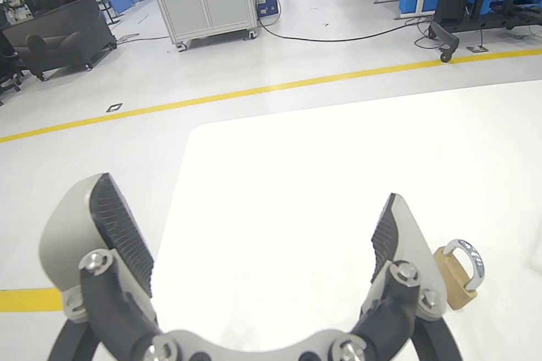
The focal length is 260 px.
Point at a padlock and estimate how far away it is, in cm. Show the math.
Pixel: (457, 277)
Endpoints: (452, 240), (471, 301)
Span in the image = sqrt((471 - 452)^2 + (301 - 240)^2) = 64 px
Actual span: about 4.9 cm
Depth = focal length * actual span / span in the image = 260 * 4.9 / 64 = 19.9 cm
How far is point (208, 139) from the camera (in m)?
0.441
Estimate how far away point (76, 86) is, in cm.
270.9
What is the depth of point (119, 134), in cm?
186.4
